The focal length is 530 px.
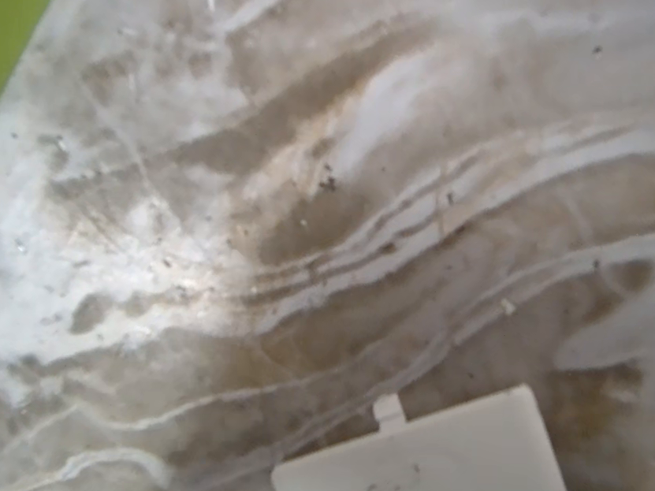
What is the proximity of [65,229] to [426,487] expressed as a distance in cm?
7.4

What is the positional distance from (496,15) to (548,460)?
6.6cm

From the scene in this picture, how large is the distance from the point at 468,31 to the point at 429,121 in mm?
13

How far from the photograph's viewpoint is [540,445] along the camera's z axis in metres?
0.084

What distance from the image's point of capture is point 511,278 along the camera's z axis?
0.082 metres

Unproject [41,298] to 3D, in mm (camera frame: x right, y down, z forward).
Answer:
(-49, 9, 100)

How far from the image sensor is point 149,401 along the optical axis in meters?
0.102

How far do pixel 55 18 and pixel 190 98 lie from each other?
0.91 inches

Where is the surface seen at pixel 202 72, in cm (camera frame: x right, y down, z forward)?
(-1.9, -2.5, 8.4)

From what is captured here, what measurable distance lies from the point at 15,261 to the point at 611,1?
10.3 centimetres

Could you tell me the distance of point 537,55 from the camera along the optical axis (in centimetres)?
7.4

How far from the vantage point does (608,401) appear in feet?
0.276

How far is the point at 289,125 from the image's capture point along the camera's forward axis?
0.275 feet

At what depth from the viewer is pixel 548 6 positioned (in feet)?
0.237

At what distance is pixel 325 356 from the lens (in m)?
0.092

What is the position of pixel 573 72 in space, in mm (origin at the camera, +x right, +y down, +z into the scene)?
(36, -24, 73)

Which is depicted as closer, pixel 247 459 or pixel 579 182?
pixel 579 182

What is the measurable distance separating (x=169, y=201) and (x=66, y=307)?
0.091 ft

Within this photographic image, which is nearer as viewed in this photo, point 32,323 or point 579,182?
point 579,182

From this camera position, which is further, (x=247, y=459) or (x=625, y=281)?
(x=247, y=459)

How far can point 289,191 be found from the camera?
0.283ft
